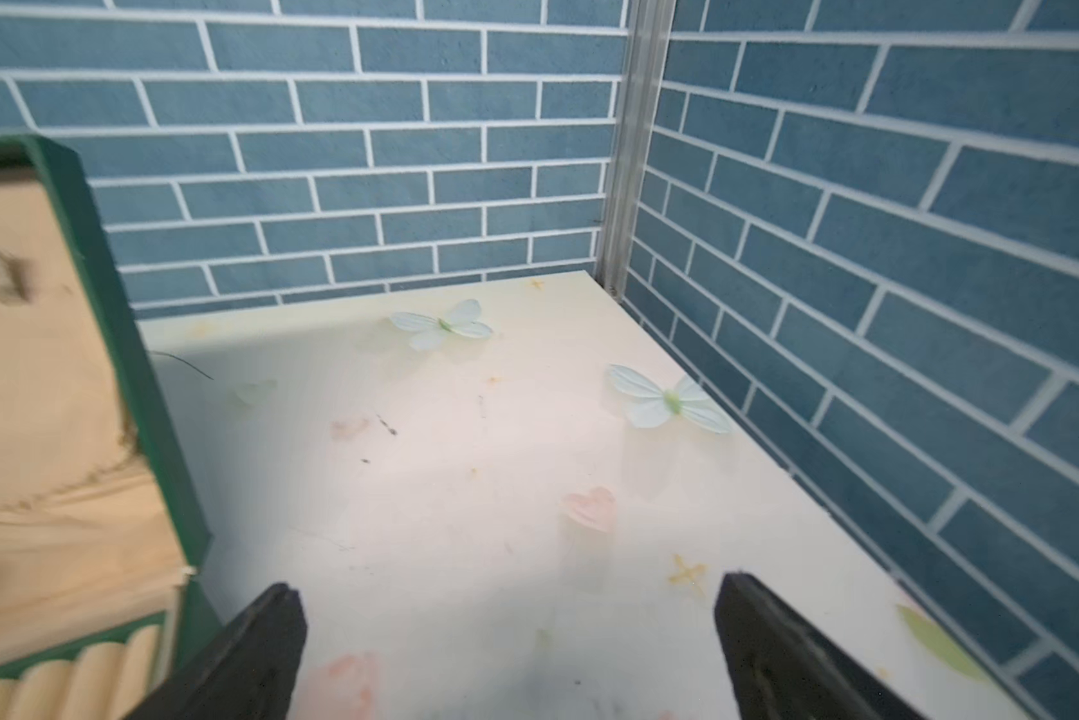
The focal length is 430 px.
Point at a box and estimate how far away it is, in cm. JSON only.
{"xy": [45, 538], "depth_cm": 17.6}
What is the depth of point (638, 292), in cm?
59.6
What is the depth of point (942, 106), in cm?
25.6
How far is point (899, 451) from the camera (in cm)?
30.0
